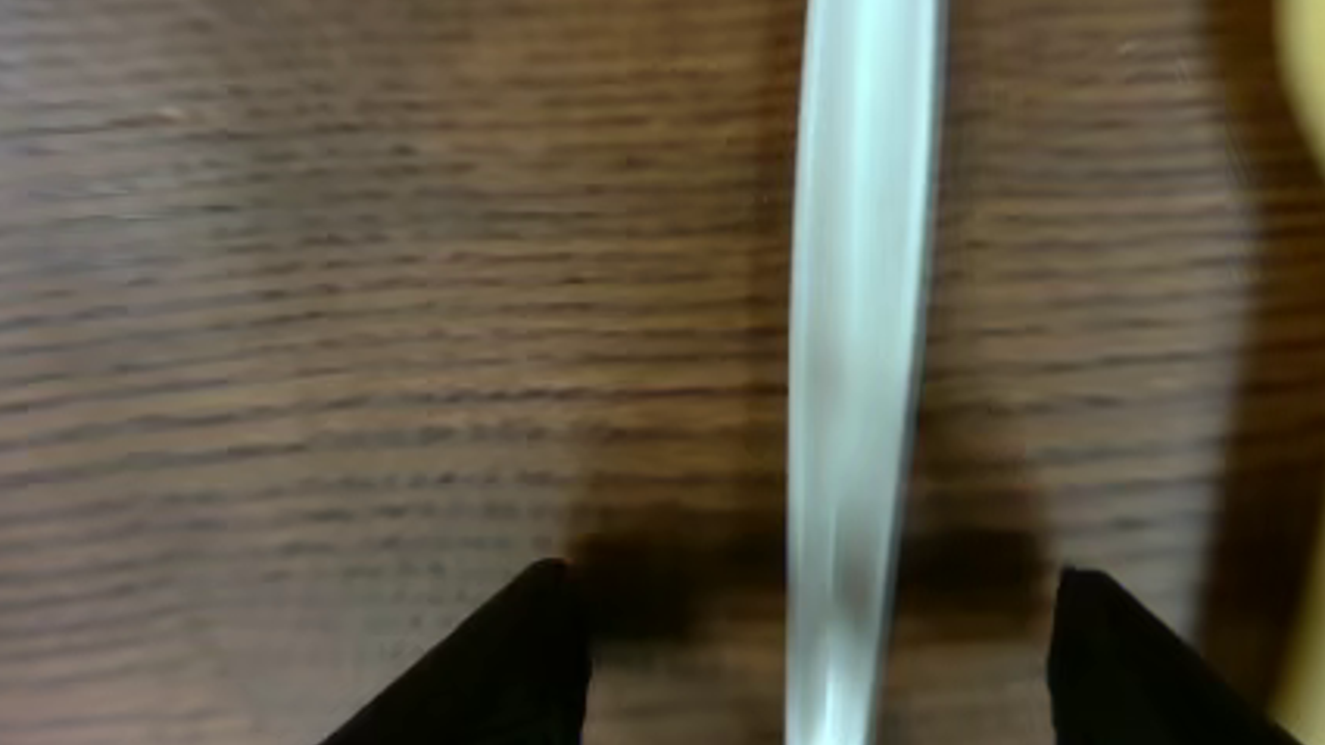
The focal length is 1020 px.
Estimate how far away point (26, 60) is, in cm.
8.8
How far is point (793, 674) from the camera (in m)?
0.100
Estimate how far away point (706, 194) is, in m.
0.094
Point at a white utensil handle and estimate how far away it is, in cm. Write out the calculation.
Position in the image: (871, 91)
Edge pixels: (794, 241), (928, 251)
Apparent size = sqrt((928 - 794)^2 + (251 - 241)^2) = 134 px
True size ≈ 1.2 cm
Depth = focal length * true size / apparent size = 1020 * 1.2 / 134 = 9.1 cm
